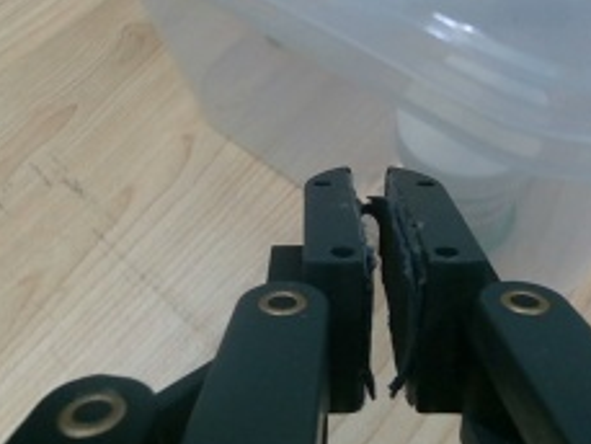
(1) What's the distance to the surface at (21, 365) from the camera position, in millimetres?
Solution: 203 millimetres
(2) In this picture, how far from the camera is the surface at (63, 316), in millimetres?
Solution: 209 millimetres
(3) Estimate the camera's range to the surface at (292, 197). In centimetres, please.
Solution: 21.6 centimetres
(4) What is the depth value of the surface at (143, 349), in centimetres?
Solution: 19.7 centimetres
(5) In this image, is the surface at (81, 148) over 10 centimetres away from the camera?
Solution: yes
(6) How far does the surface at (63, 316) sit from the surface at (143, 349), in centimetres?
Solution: 3.6 centimetres
